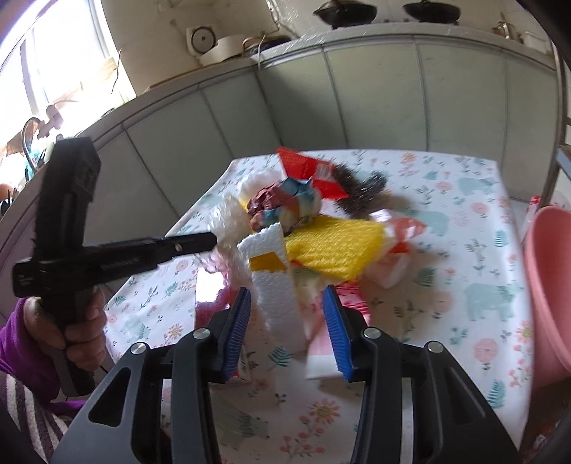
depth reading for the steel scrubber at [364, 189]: 229 millimetres.
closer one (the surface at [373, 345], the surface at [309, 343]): The surface at [373, 345].
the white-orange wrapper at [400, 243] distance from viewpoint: 172 millimetres.
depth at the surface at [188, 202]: 750 millimetres.
